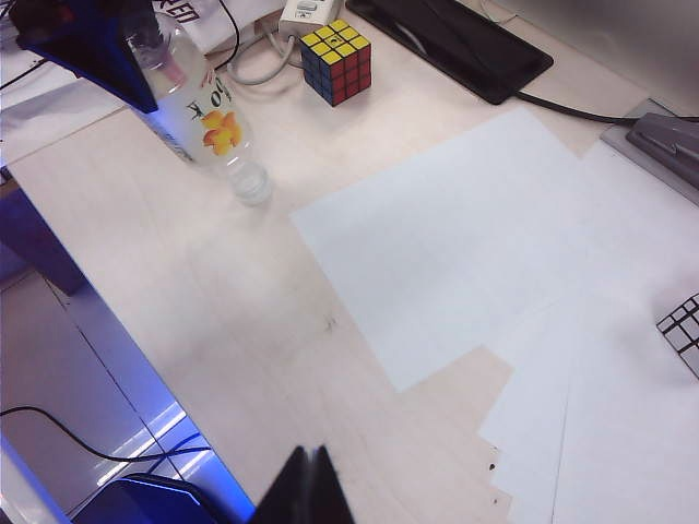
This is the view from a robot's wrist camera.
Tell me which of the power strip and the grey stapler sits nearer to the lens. the grey stapler
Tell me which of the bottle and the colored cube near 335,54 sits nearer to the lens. the bottle
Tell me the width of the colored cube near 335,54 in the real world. 3.5 in
